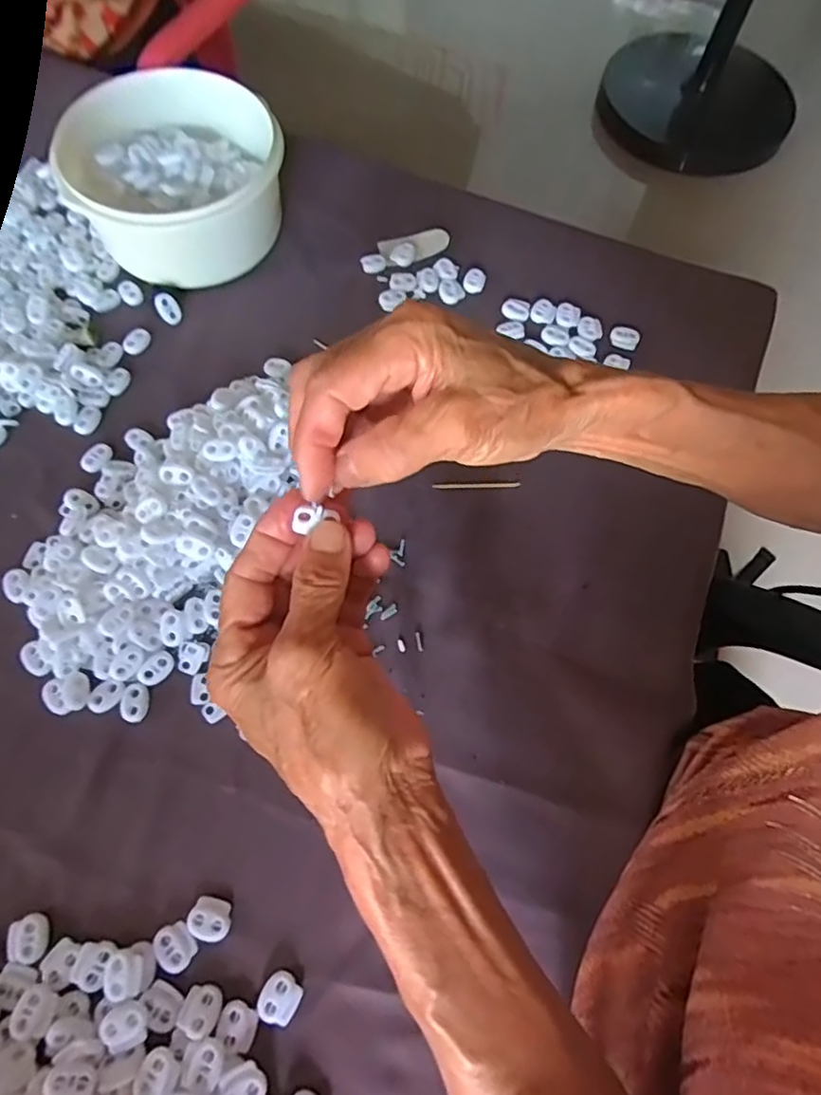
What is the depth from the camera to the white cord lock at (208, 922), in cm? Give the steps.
Opposite edges: (208, 895), (208, 943)
Actual span across the line of sight ≈ 2.6 cm
Span in the image = 943 − 895 = 48 px
Focal length ≈ 610 px
Distance from the camera = focal length × actual span ÷ span in the image = 610 × 2.6 ÷ 48 = 33.0 cm
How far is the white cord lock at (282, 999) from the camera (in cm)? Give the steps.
Opposite edges: (292, 974), (266, 1025)
Actual span across the line of sight ≈ 2.9 cm
Span in the image = √((292 − 266)² + (1025 − 974)²) = 57 px
Distance from the camera = focal length × actual span ÷ span in the image = 610 × 2.9 ÷ 57 = 31.0 cm
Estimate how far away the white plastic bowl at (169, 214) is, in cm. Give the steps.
Opposite edges: (49, 160), (283, 160)
Actual span across the line of sight ≈ 18.4 cm
Span in the image = 283 − 49 = 234 px
Distance from the camera = focal length × actual span ÷ span in the image = 610 × 18.4 ÷ 234 = 48.0 cm
